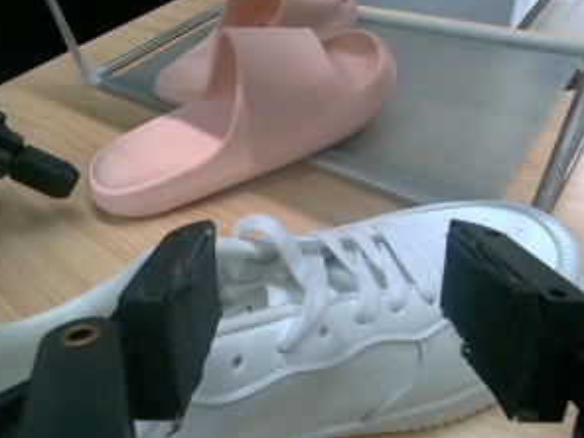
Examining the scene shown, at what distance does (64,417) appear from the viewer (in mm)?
51

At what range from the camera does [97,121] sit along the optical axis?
1.420 feet

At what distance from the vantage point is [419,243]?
0.185 m

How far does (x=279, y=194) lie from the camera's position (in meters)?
0.321

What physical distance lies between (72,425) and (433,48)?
467 mm

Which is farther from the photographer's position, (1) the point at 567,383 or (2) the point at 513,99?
(2) the point at 513,99

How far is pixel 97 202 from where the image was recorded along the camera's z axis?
1.078 ft

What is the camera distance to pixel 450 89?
1.259 feet

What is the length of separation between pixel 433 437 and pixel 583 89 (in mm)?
166

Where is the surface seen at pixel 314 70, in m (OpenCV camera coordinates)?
(0.016, -0.104, 0.302)

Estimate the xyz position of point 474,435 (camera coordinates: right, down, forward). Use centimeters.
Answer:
(8.3, 9.8, 19.1)

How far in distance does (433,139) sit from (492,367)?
0.284 meters

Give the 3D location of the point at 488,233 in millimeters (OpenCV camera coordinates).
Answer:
(43, 3, 93)

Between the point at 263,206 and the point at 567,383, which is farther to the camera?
the point at 263,206

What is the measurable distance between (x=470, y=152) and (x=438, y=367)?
206 millimetres

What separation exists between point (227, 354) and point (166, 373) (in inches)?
2.15

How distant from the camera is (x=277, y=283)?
0.553 ft

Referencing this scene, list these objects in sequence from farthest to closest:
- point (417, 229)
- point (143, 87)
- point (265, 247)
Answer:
point (143, 87) > point (417, 229) > point (265, 247)

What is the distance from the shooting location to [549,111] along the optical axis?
1.126 ft

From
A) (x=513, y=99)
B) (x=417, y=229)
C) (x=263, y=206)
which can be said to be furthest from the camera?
(x=513, y=99)

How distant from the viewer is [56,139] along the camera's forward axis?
42.0 centimetres

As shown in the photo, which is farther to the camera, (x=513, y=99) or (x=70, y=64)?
(x=70, y=64)

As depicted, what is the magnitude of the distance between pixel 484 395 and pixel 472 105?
257 millimetres
